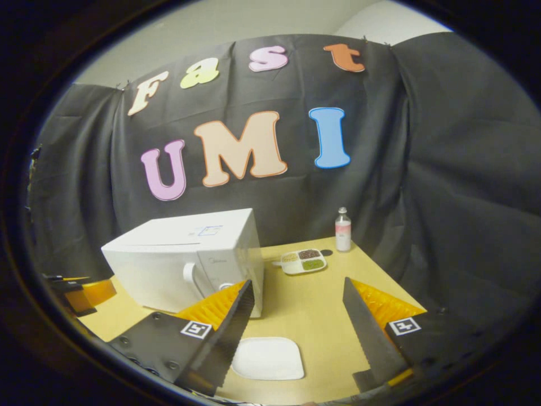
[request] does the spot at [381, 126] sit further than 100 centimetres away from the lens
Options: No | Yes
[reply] No
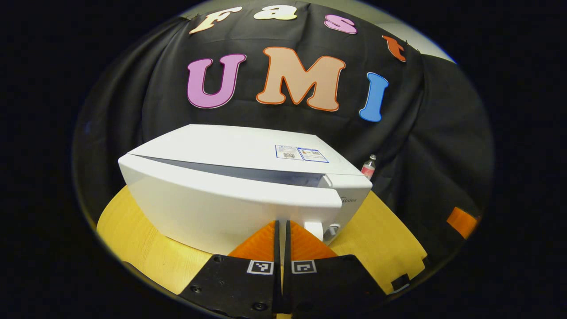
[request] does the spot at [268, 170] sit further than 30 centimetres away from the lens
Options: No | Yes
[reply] No
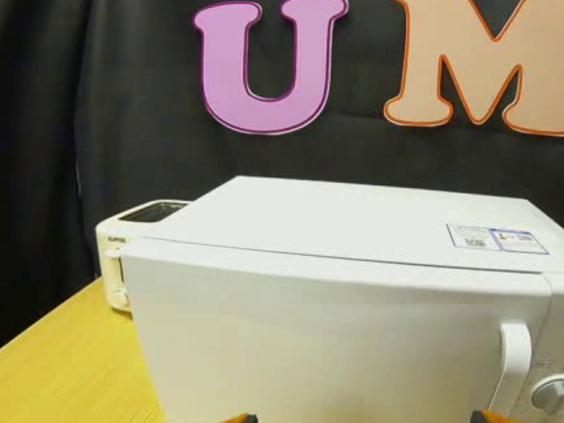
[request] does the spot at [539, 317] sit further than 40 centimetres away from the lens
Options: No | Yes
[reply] No
